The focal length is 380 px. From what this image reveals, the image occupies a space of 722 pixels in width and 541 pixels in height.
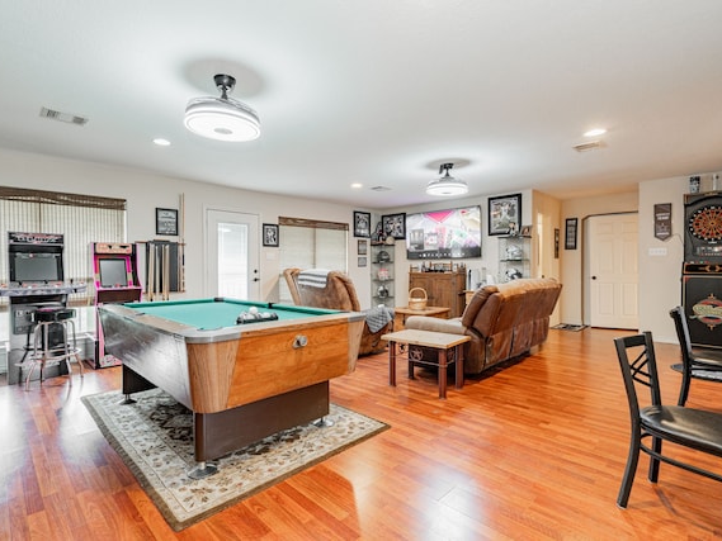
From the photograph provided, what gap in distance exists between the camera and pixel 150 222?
510 centimetres

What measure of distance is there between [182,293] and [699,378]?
624 centimetres

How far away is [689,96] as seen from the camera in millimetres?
2888

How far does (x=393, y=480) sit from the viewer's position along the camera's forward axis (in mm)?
2096

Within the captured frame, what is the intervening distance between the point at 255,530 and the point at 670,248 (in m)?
6.58

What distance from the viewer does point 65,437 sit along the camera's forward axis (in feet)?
8.27

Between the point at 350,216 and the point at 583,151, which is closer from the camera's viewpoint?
the point at 583,151

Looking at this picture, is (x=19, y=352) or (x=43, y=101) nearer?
(x=43, y=101)

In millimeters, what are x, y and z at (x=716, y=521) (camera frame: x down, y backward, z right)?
(1158, -1801, 1635)

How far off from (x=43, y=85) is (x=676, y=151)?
596cm

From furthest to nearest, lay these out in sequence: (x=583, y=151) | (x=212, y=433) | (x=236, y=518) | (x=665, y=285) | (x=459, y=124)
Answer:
(x=665, y=285) > (x=583, y=151) > (x=459, y=124) > (x=212, y=433) > (x=236, y=518)

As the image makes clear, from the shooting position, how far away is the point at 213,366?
1.85 metres

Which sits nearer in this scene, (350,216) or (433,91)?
(433,91)

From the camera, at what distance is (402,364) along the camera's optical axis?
4.48 m

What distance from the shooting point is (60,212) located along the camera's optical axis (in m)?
4.31

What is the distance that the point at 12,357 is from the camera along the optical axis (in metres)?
3.68

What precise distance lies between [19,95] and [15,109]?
1.15ft

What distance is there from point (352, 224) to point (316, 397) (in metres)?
5.68

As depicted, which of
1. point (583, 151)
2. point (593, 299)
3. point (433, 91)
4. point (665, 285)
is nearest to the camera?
point (433, 91)

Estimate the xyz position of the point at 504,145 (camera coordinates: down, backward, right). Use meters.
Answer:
(-1.32, -4.02, 1.50)

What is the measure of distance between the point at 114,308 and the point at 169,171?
2657 millimetres

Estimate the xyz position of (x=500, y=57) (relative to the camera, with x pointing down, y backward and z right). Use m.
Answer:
(-1.29, -2.31, 0.84)

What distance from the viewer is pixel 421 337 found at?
3.60 metres
